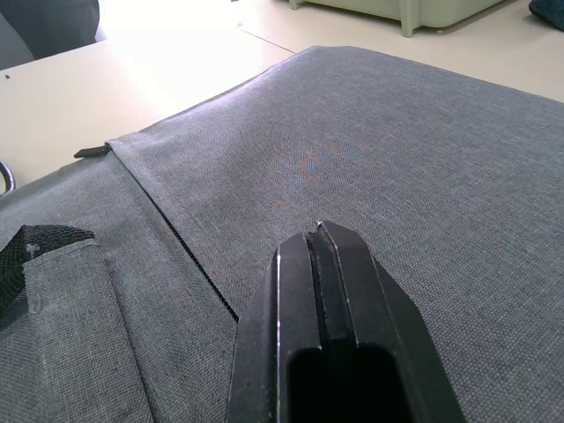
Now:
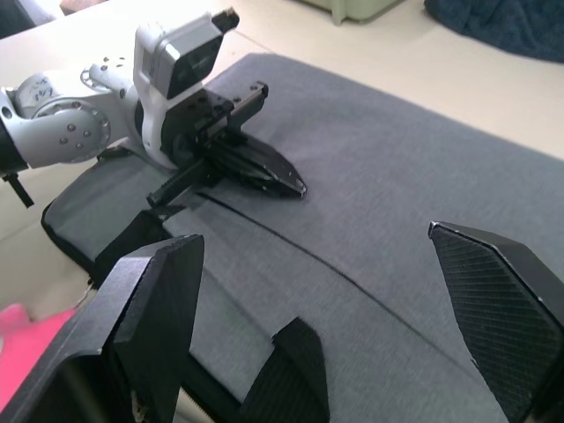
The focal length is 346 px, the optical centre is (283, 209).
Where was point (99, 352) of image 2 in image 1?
on the gripper
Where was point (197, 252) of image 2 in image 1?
on the gripper
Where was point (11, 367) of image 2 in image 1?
out of view
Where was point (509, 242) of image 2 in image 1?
on the gripper
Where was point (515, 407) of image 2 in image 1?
on the gripper
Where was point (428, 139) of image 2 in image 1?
out of view
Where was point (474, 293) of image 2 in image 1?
on the gripper
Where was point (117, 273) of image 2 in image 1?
on the gripper
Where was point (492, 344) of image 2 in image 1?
on the gripper
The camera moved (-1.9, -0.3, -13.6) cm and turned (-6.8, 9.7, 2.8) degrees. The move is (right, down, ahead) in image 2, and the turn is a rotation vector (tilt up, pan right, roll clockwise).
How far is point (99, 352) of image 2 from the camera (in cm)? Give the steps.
In image 1: it moves with the camera, so can't triangulate
Estimated depth ≈ 5.4 cm
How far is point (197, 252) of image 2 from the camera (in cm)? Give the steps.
In image 1: it moves with the camera, so can't triangulate
Estimated depth ≈ 10.1 cm
